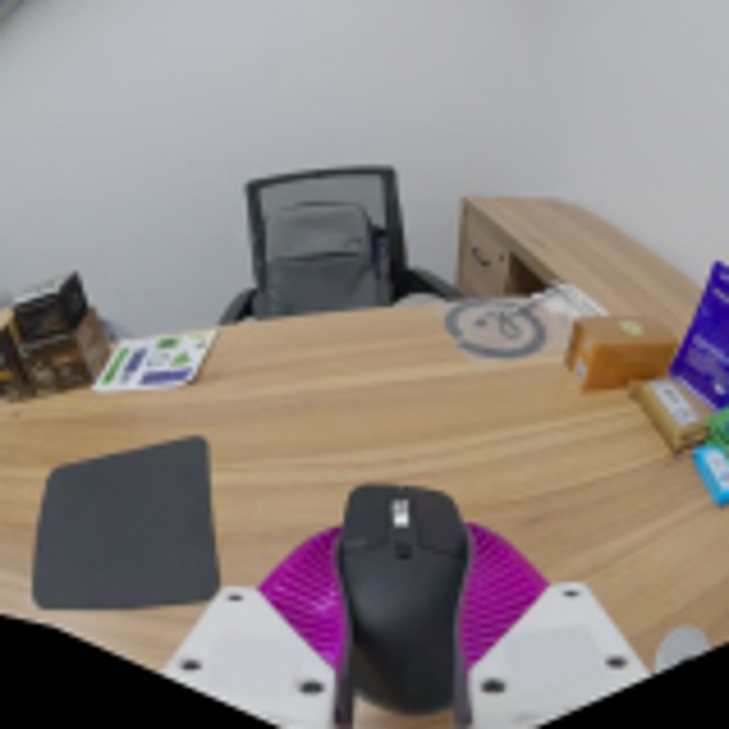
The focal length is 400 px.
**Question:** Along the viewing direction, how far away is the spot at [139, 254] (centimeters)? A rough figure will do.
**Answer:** Roughly 160 cm.

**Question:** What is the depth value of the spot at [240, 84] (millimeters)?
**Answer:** Roughly 1244 mm.

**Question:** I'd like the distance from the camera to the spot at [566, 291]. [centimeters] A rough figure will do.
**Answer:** Roughly 68 cm.

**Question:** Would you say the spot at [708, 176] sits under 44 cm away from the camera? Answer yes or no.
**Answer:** No.

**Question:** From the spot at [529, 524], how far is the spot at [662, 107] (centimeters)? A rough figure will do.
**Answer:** Roughly 122 cm.

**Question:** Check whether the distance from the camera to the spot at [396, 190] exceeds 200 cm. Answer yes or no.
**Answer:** No.

